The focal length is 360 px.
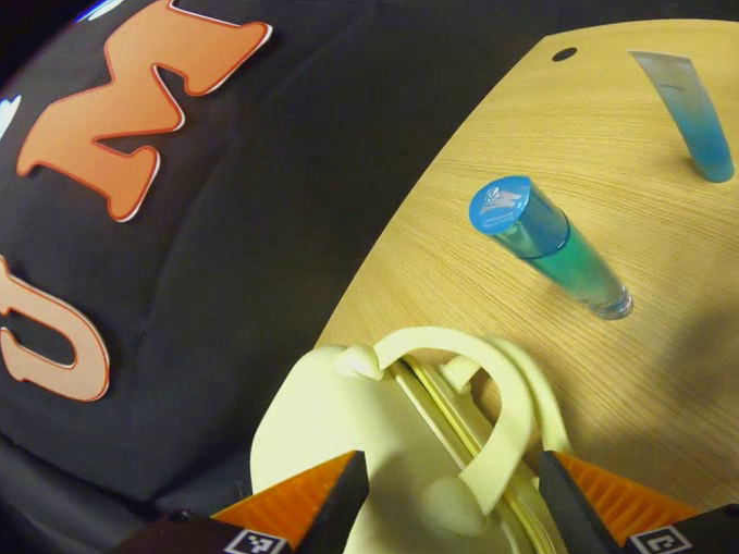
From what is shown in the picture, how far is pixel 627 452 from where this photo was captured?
0.537ft

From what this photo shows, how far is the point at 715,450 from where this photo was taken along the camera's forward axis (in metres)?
0.108

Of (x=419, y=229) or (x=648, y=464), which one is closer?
(x=648, y=464)

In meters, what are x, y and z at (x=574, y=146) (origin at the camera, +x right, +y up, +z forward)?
(0.251, 0.204, 0.368)

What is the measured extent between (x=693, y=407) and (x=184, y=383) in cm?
75.8

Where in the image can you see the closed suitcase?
(397, 521)

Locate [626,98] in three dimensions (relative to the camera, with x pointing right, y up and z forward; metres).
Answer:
(0.321, 0.296, 0.320)

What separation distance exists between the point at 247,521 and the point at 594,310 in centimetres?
25.5

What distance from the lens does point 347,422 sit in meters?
0.201

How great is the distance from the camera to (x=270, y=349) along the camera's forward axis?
0.665 m

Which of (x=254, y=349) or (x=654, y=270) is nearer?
(x=654, y=270)

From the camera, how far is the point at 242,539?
0.210 ft

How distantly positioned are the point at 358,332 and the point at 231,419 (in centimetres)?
39.9

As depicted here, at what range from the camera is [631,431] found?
6.69 inches

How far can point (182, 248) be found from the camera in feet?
1.673

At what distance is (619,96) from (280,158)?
1.687 feet

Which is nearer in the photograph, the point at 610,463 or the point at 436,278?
the point at 610,463

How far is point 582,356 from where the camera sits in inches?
9.30
